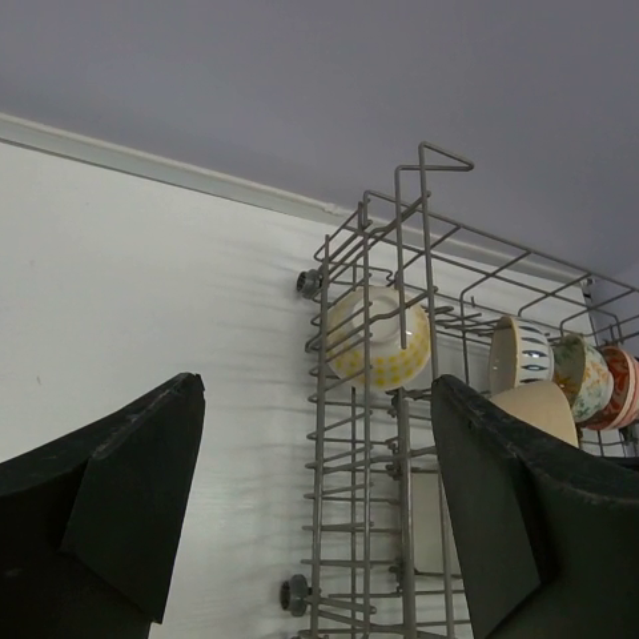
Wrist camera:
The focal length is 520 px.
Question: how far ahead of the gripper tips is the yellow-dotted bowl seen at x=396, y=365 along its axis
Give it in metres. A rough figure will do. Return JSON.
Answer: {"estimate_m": 0.22}

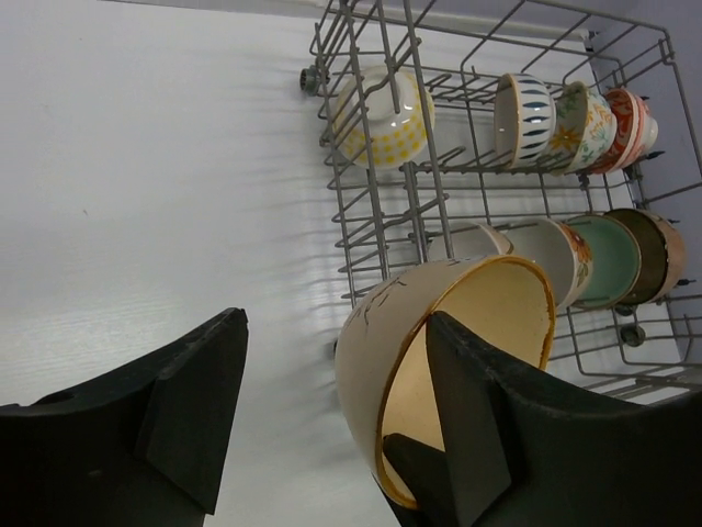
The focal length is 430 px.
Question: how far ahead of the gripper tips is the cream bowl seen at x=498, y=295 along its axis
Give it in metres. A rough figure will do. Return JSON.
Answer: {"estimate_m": 0.04}

